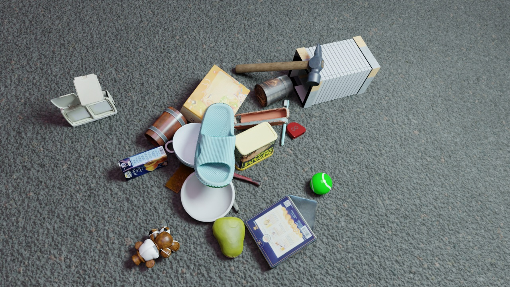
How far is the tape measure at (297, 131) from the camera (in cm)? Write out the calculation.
Opposite edges: (290, 137), (304, 126)
Real size across the line of sight ≈ 5.8 cm
Size in pixels = sqrt((304 - 290)^2 + (137 - 126)^2) = 18 px
Focal length ≈ 370 px
Depth = focal length * real size / size in pixels = 370 * 5.8 / 18 = 119.2 cm
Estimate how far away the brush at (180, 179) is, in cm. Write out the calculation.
Opposite edges: (187, 166), (170, 190)
Real size across the line of sight ≈ 8.5 cm
Size in pixels = sqrt((187 - 170)^2 + (190 - 166)^2) = 29 px
Depth = focal length * real size / size in pixels = 370 * 8.5 / 29 = 108.4 cm
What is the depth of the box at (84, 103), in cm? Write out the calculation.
Opposite edges: (74, 77), (104, 117)
Real size across the line of sight ≈ 14.4 cm
Size in pixels = sqrt((104 - 74)^2 + (117 - 77)^2) = 50 px
Depth = focal length * real size / size in pixels = 370 * 14.4 / 50 = 106.6 cm
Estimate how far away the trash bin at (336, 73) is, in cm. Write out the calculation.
Opposite edges: (291, 80), (375, 59)
Real size across the line of sight ≈ 29.8 cm
Size in pixels = sqrt((375 - 291)^2 + (80 - 59)^2) = 87 px
Depth = focal length * real size / size in pixels = 370 * 29.8 / 87 = 126.7 cm
